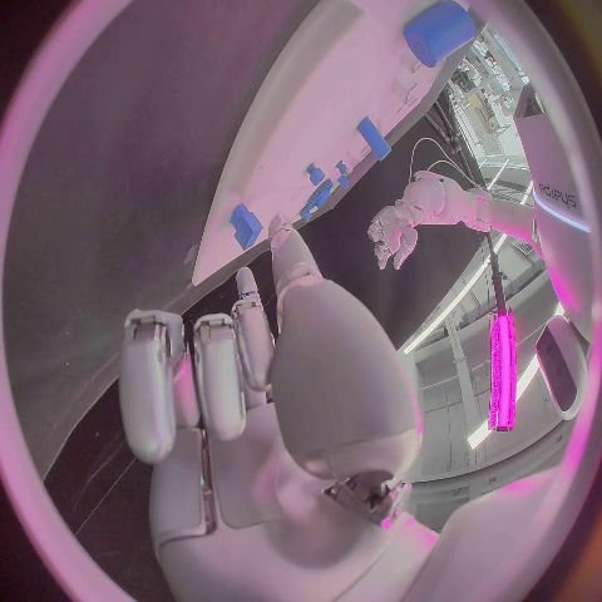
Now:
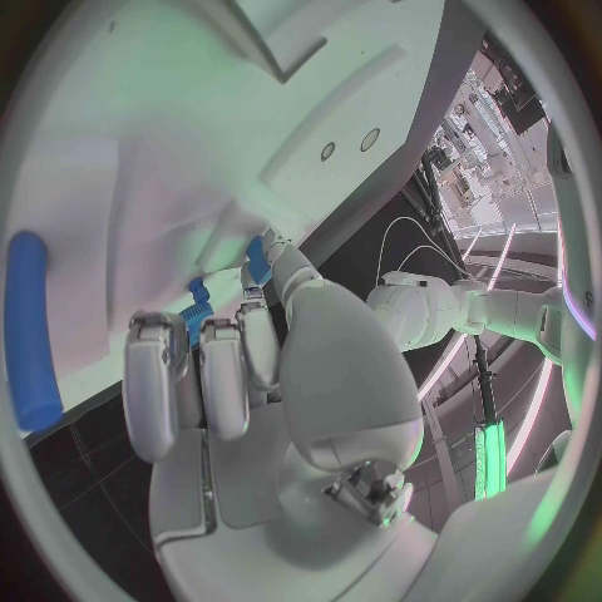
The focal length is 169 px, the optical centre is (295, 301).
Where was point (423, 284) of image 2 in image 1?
[441, 180]
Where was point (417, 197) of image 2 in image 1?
[438, 120]
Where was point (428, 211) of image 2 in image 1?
[448, 132]
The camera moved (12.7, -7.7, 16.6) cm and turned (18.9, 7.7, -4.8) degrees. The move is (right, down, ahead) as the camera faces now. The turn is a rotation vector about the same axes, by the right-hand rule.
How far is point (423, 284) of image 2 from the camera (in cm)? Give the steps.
In image 1: (441, 180)
Lens distortion: too large to triangulate
Depth ≈ 22.1 cm
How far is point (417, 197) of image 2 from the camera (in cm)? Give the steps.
In image 1: (438, 120)
Lens distortion: too large to triangulate
Depth ≈ 54.0 cm
